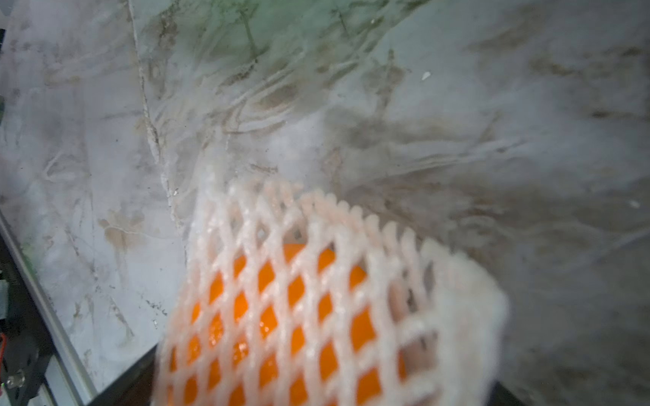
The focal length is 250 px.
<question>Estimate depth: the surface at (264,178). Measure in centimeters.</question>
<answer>Approximately 13.4 cm.</answer>
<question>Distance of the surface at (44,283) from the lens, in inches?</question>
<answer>8.6 in from the camera.</answer>
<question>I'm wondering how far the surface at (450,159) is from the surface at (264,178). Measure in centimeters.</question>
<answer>Somewhere around 8.7 cm.</answer>
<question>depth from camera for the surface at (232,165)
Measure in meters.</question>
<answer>Roughly 0.144 m from the viewpoint.</answer>
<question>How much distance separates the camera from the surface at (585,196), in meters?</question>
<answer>The camera is 0.090 m from the surface at (585,196).</answer>
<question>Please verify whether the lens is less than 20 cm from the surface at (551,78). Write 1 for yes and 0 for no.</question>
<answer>1</answer>
